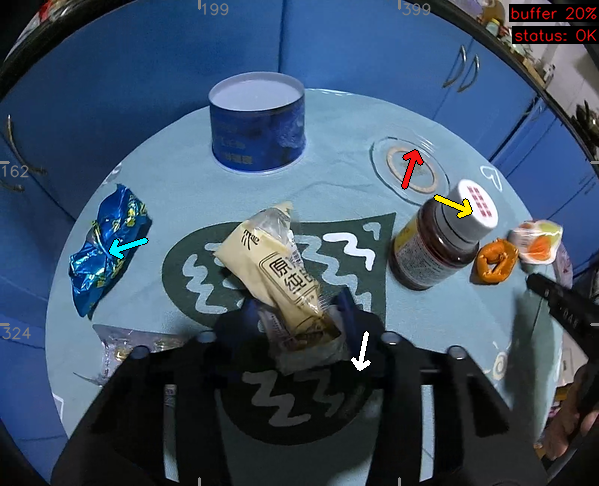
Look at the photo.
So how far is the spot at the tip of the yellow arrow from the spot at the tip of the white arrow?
About 8.1 centimetres
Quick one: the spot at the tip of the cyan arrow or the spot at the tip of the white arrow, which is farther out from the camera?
The spot at the tip of the cyan arrow
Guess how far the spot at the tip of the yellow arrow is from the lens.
About 8.2 centimetres
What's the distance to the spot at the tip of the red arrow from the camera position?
About 20.1 centimetres
